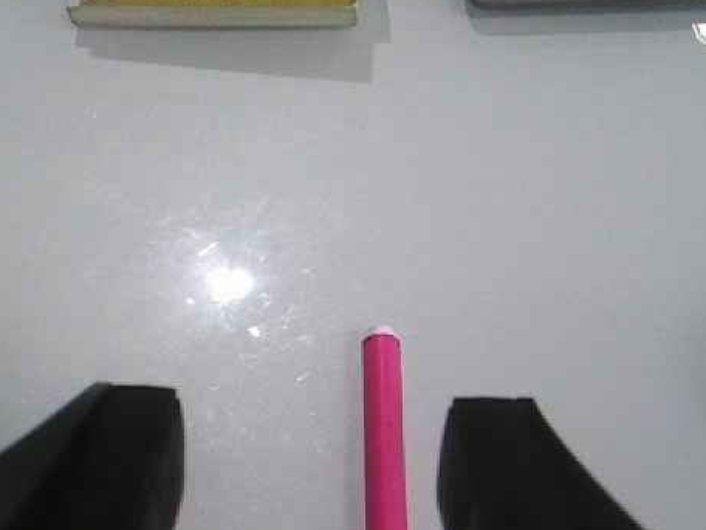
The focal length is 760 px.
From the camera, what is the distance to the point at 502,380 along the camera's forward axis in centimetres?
31.8

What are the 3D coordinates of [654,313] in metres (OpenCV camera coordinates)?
(0.130, 0.021, 0.336)

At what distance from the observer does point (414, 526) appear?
0.944 feet

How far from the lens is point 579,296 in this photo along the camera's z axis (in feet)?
1.11

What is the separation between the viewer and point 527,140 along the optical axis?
0.38 m

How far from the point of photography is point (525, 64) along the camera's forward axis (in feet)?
1.34

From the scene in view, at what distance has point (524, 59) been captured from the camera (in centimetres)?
40.8

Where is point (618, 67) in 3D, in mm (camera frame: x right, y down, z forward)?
(139, -103, 408)

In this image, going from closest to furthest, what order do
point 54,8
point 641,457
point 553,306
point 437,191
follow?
point 641,457 → point 553,306 → point 437,191 → point 54,8

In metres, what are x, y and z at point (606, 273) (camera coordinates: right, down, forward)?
(0.113, 0.004, 0.345)

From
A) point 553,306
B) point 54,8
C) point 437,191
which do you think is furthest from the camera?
point 54,8

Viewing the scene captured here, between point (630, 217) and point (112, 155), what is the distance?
248 millimetres

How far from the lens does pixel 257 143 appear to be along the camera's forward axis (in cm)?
37.3

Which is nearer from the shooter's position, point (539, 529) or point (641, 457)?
point (539, 529)

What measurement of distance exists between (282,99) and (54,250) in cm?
13.5

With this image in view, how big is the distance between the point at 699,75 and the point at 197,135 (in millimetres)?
261

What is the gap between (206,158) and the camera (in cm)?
36.7

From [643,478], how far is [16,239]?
0.930ft

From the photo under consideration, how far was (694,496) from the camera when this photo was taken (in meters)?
0.30

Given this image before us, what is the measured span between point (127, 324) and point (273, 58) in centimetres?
16.6

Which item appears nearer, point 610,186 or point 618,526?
point 618,526

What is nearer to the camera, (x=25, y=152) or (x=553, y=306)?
(x=553, y=306)

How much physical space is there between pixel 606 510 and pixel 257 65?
346 millimetres
